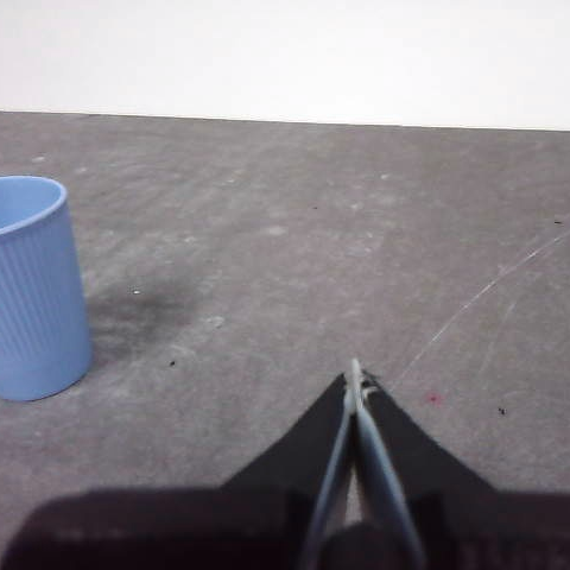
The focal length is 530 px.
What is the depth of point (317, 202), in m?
0.53
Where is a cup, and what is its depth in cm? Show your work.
Position in the image: (27, 331)
Endpoints: (28, 176), (28, 399)
Size in pixels = 399 − 176 = 223 px
Real size ≈ 12.4 cm
Depth = focal length × real size / size in pixels = 530 × 12.4 / 223 = 29.5 cm
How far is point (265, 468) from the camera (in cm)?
8.4
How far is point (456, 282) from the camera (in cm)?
39.8
